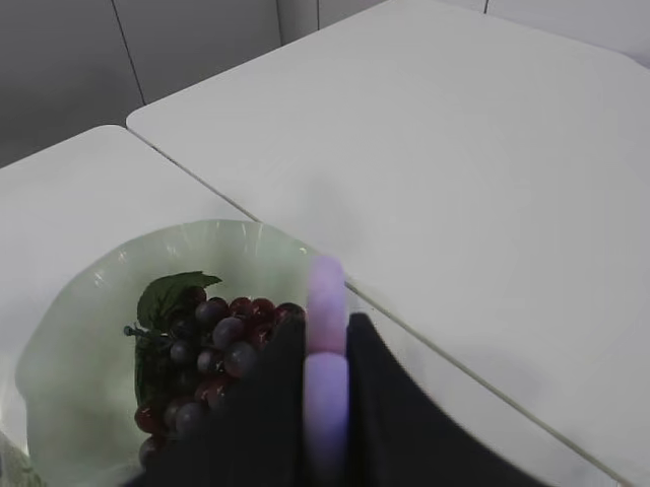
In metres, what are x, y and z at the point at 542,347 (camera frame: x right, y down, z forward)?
(0.163, 0.093, 0.380)

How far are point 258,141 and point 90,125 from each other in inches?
22.38

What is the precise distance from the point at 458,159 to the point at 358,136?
0.403ft

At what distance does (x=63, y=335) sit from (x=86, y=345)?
0.02 m

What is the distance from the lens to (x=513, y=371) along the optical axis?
366 millimetres

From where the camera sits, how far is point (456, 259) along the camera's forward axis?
0.45 metres

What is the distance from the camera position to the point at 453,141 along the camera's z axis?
58.7 centimetres

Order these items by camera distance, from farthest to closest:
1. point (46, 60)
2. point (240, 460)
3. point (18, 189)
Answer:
point (46, 60)
point (18, 189)
point (240, 460)

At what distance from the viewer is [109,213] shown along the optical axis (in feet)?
1.70

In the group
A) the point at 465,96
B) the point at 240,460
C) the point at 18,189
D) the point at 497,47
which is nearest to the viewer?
the point at 240,460

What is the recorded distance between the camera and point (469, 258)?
17.72 inches

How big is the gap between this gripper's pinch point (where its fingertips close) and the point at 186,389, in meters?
0.24

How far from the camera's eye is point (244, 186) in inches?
21.34

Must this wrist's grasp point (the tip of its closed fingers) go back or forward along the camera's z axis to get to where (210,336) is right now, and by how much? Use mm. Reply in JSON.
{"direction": "forward", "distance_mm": 219}

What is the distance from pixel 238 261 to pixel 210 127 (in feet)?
0.93

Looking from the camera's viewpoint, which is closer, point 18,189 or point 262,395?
point 262,395

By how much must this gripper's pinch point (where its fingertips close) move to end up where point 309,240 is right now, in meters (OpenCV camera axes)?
(-0.016, -0.010, 0.355)

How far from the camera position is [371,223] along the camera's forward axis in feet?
1.60

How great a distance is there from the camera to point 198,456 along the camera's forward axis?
6.6cm

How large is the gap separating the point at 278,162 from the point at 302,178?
41mm

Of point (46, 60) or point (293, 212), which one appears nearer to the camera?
point (293, 212)

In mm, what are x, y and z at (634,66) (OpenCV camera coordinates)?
(428, -221, 699)

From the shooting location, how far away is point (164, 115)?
66.1 centimetres

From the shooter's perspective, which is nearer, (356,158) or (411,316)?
(411,316)

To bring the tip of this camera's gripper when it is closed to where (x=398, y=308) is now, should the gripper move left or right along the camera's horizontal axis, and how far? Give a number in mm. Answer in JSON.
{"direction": "right", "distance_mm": 60}

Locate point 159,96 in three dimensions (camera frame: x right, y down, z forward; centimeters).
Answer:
(-36.3, -27.9, 108.9)

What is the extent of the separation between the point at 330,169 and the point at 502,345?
26.6 cm
